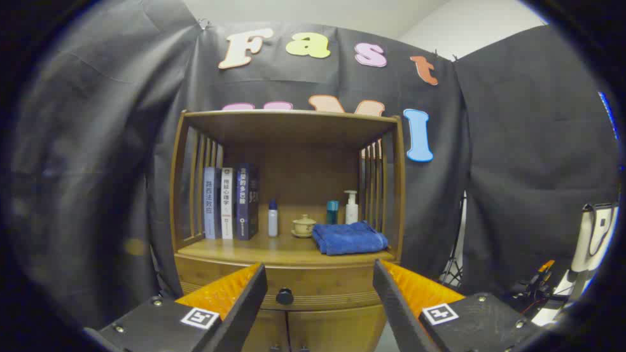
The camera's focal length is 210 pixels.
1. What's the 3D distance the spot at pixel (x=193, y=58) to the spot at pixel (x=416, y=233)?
My estimate is 155.2 centimetres.
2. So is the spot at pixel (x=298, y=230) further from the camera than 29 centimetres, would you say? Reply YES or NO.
YES
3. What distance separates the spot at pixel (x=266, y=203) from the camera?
That's 77.1 centimetres.
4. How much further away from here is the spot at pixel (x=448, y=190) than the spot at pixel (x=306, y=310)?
About 53.5 centimetres.
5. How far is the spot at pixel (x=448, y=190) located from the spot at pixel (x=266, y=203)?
Approximately 90.0 centimetres.
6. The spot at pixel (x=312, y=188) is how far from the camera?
That's 79.9 centimetres.
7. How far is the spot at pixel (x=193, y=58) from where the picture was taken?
Its depth is about 80.3 centimetres.
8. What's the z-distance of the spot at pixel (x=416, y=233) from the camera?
Roughly 88.1 centimetres from the viewpoint.
